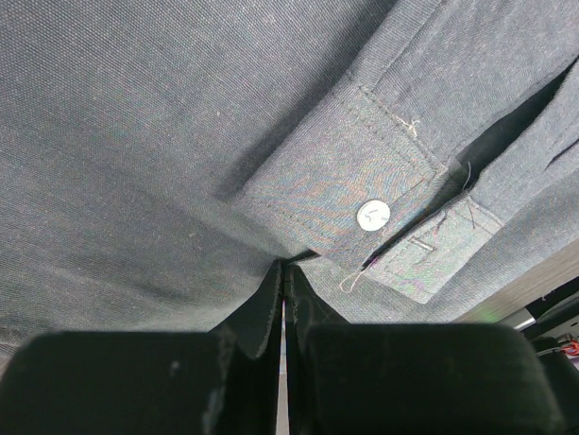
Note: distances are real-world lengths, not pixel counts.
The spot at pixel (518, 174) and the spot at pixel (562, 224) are 7.0 centimeters apart.
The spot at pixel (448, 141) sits 12.7 centimeters from the camera.
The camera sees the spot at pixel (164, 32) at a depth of 8.7 centimeters.
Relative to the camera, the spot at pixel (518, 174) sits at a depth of 14.8 centimeters.
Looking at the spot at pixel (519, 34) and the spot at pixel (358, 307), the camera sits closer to the spot at pixel (519, 34).
